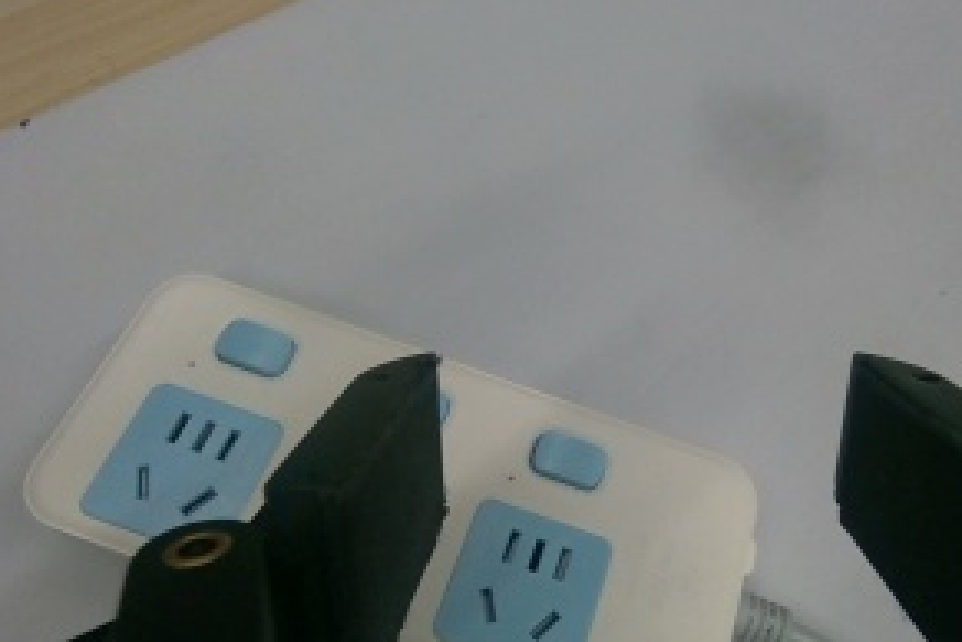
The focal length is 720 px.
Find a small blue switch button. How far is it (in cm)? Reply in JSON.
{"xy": [256, 349], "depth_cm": 18.0}
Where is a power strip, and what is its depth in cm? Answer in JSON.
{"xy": [576, 603], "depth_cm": 16.6}
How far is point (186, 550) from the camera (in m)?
0.068
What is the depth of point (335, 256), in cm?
22.9
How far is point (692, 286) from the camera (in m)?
0.244
